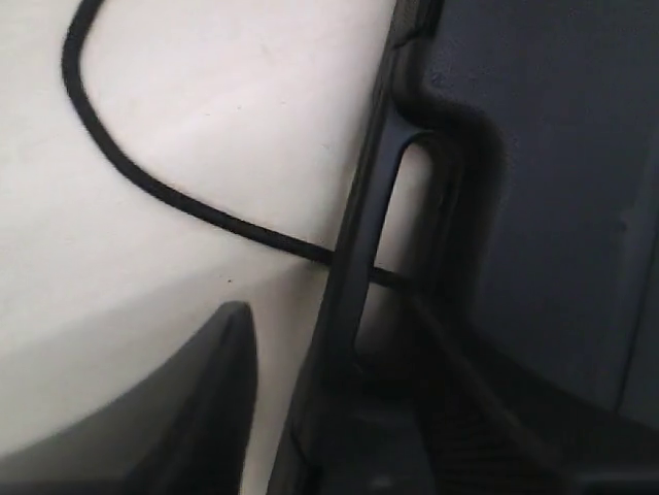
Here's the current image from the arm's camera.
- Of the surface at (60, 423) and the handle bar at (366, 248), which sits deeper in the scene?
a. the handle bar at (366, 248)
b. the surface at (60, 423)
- b
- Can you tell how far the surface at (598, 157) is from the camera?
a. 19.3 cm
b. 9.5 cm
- a
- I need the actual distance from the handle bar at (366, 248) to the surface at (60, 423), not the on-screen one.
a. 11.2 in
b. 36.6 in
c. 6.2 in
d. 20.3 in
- c
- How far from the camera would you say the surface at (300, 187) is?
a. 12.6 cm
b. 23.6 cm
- b
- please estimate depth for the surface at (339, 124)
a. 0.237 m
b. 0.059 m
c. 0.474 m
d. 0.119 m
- a
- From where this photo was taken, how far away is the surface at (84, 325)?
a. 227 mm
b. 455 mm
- a
